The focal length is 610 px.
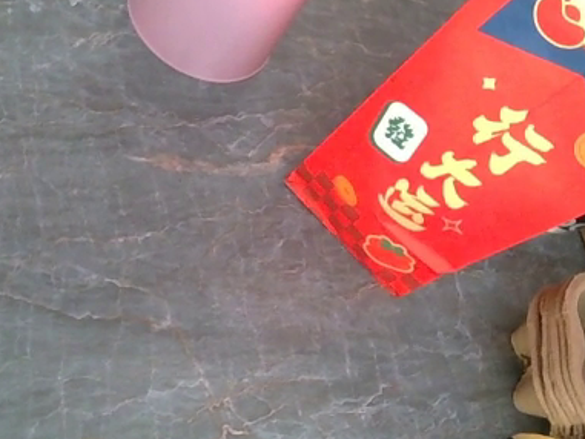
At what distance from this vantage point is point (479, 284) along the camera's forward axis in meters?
0.45

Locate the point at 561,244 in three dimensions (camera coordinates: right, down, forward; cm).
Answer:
(22.7, 2.2, 50.5)

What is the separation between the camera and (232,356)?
0.34 meters

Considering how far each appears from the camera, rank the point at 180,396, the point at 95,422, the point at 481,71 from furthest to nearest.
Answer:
the point at 180,396 → the point at 95,422 → the point at 481,71

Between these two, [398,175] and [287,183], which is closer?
[398,175]

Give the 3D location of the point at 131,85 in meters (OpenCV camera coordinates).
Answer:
(-0.101, -0.084, 0.382)

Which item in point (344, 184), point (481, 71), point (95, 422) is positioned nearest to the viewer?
point (481, 71)

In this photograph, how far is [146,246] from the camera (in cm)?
34.3

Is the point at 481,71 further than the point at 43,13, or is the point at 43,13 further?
the point at 43,13

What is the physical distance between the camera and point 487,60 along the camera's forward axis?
10.53 inches

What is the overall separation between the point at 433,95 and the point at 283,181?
0.14 metres

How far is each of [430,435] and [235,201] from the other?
19.2 cm

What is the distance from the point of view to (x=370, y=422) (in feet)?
1.18

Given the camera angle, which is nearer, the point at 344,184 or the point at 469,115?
the point at 469,115

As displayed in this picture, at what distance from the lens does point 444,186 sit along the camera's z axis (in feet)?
1.04

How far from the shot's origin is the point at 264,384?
0.34m

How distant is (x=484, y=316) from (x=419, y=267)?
3.89 inches

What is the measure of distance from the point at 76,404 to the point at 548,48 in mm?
270

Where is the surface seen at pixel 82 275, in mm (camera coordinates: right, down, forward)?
(-112, 30, 321)

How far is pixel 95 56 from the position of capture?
379 millimetres

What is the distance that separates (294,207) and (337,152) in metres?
0.06

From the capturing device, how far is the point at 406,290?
39.5 centimetres

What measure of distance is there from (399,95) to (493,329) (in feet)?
0.70
